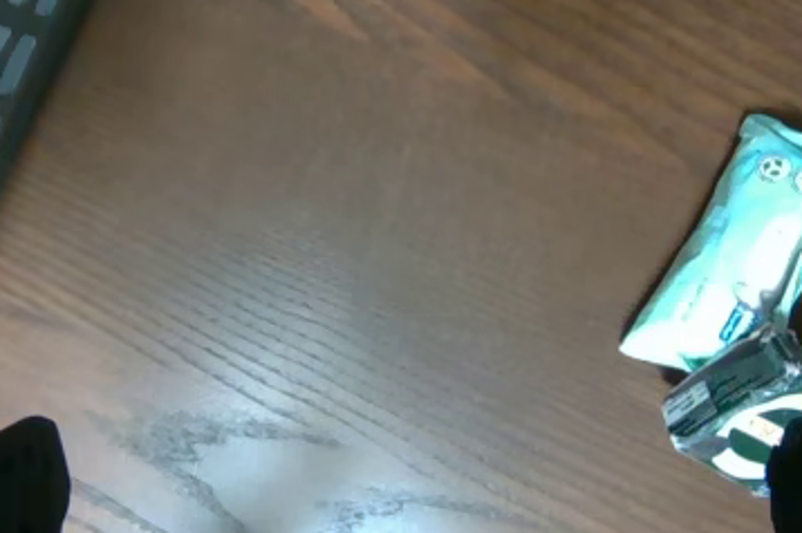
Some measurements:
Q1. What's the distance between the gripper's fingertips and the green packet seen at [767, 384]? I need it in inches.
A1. The gap is 9.6 inches.

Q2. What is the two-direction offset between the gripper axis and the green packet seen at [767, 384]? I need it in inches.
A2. Move the gripper 5.6 inches to the right and 4.7 inches down.

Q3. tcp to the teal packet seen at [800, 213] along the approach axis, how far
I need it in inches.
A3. I'd say 8.1 inches.

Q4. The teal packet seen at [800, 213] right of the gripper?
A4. yes

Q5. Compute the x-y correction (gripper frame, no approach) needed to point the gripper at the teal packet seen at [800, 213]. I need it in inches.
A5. To center the teal packet seen at [800, 213] on the tool axis, the gripper moves 6.6 inches to the right and 2.7 inches down.

